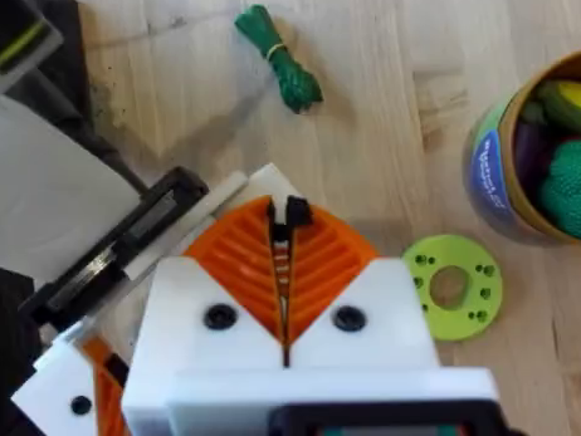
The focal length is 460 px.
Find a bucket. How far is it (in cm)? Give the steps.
Location: (571, 148)
Opposite edges: (568, 57), (568, 243)
Size in pixels = 243 − 57 = 186 px
True size ≈ 13.3 cm
Distance from the camera = focal length × true size / size in pixels = 460 × 13.3 / 186 = 32.9 cm
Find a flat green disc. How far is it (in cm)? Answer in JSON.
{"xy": [452, 283], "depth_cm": 40.3}
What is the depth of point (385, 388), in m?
0.11
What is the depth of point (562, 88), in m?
0.35
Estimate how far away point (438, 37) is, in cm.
42.1
